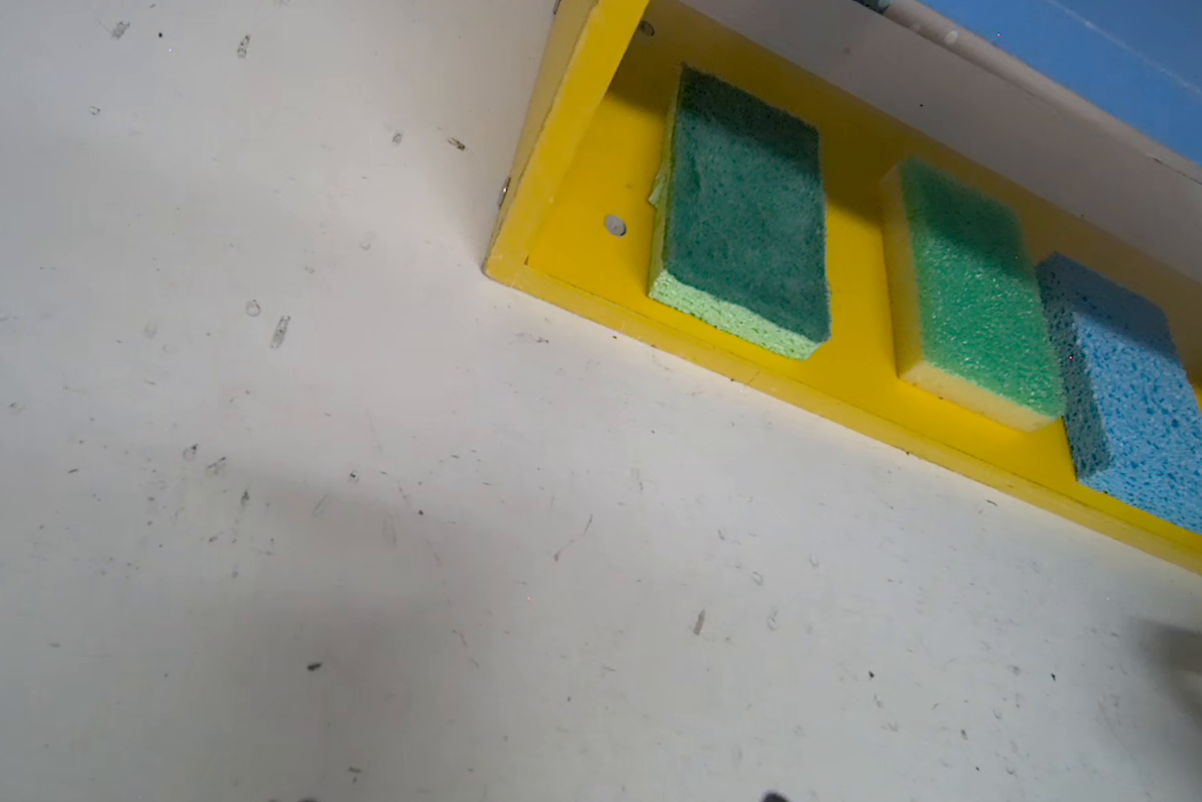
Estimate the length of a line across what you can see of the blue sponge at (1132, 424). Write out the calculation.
True span ≈ 12.8 cm
Opposite edges: (1075, 262), (1166, 521)
Span in the image = √((1166 - 1075)² + (521 - 262)²) = 275 px
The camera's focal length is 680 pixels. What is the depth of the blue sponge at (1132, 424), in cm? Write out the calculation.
Depth = focal length × true span / span in the image = 680 × 12.8 / 275 = 31.7 cm
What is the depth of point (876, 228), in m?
0.33
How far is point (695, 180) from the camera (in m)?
0.26
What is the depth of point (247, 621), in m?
0.17
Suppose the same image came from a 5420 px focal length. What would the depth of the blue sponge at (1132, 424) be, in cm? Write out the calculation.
Depth = focal length × true span / span in the image = 5420 × 12.8 / 275 = 252.3 cm
